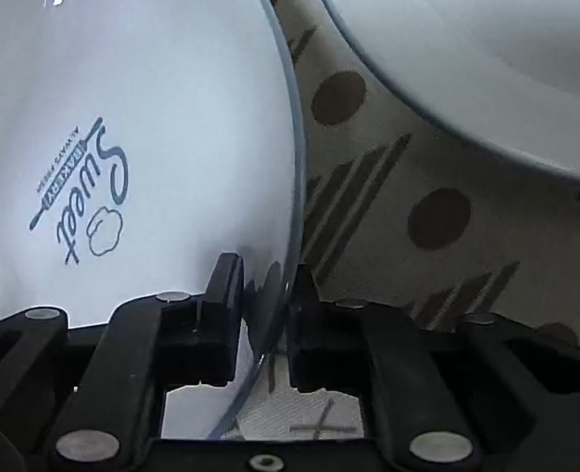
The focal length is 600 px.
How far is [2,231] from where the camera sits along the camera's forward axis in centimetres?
20.6

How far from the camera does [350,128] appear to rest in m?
0.164

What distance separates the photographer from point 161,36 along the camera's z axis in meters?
0.166

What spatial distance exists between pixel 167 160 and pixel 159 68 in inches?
1.08

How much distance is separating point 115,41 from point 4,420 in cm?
14.1

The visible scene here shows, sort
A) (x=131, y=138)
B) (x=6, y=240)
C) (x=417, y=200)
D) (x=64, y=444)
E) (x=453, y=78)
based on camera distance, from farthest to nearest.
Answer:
(x=6, y=240) → (x=131, y=138) → (x=417, y=200) → (x=453, y=78) → (x=64, y=444)

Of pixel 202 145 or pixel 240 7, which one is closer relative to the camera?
pixel 240 7

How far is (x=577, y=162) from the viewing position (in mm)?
110

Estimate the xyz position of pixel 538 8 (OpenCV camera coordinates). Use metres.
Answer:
(0.066, -0.057, 0.139)

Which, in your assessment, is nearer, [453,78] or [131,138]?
[453,78]

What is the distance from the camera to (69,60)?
0.187 meters

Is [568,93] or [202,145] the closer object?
[568,93]

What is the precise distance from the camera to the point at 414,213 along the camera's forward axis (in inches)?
6.09

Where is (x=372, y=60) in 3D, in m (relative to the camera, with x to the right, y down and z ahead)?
(0.018, -0.038, 0.127)

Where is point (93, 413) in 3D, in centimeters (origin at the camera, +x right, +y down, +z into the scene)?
(-2.3, 2.2, 6.6)

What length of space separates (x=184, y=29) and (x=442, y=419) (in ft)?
0.429

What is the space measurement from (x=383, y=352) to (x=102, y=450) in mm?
43

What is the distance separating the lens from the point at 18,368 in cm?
7.5

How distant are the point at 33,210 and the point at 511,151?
0.525ft

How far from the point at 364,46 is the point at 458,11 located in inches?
1.49

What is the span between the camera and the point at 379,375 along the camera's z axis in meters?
0.079

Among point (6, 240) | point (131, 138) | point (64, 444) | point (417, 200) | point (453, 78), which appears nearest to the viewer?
point (64, 444)

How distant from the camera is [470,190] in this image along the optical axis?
0.148 meters
